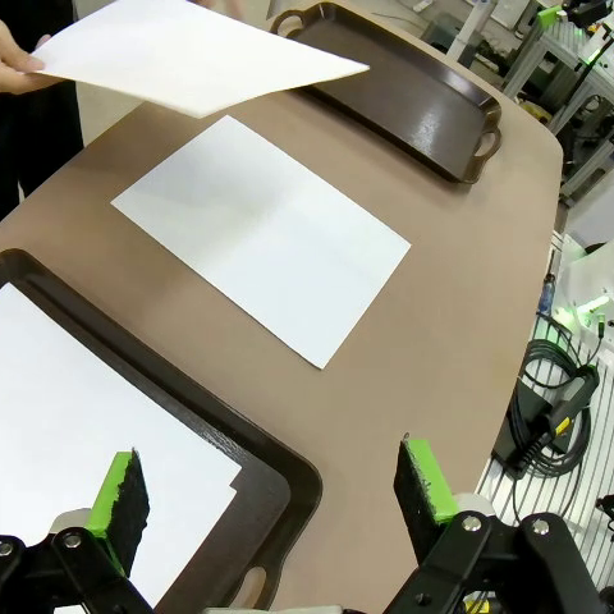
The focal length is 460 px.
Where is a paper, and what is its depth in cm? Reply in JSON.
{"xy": [296, 255], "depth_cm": 51.0}
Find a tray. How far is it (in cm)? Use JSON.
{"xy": [409, 99], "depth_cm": 66.1}
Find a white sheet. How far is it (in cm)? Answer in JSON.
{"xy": [7, 438], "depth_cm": 37.8}
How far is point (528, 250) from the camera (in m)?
0.604
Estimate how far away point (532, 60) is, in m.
1.546
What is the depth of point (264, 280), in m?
0.491
